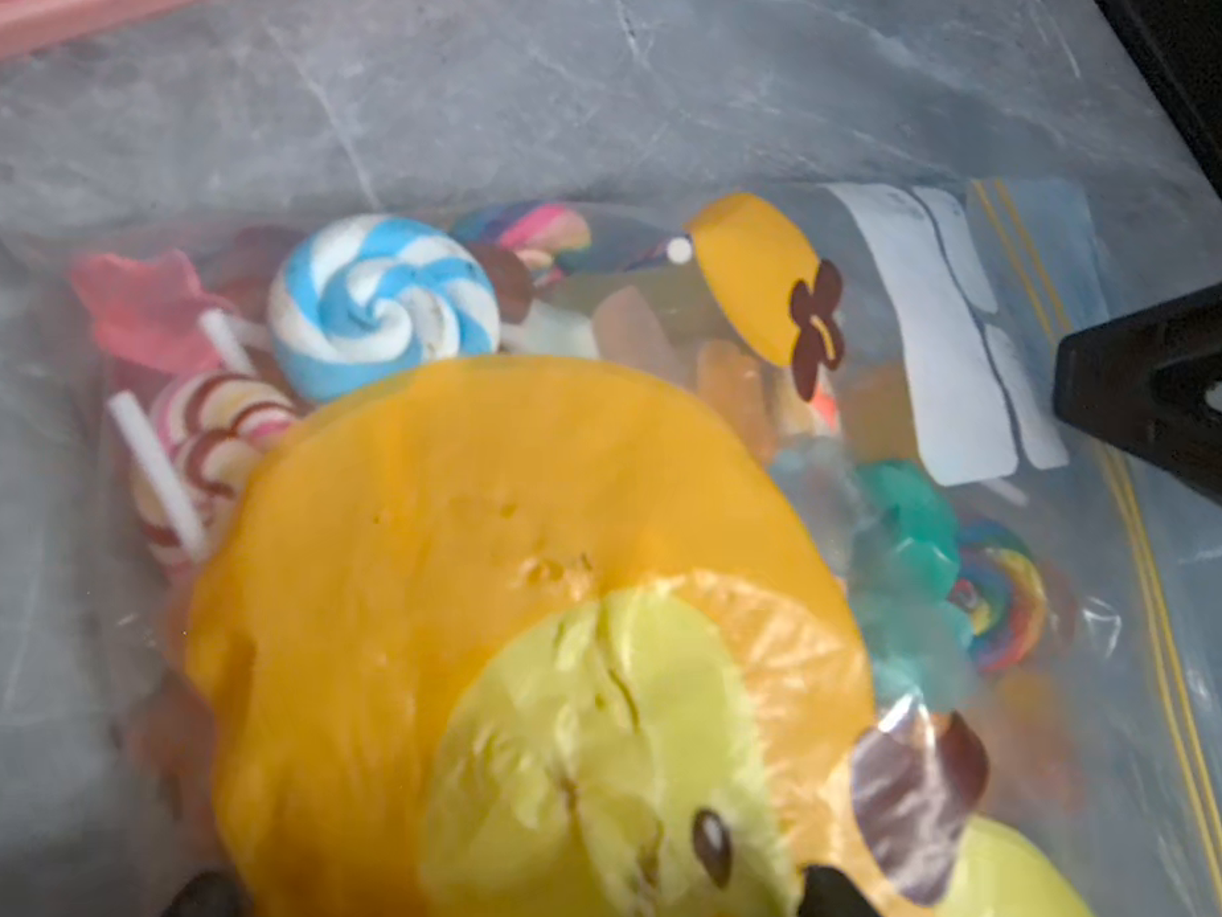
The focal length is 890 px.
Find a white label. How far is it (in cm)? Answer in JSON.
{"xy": [963, 420], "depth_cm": 16.1}
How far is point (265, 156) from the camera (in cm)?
13.2
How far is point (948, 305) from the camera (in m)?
0.169
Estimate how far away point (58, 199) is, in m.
0.117
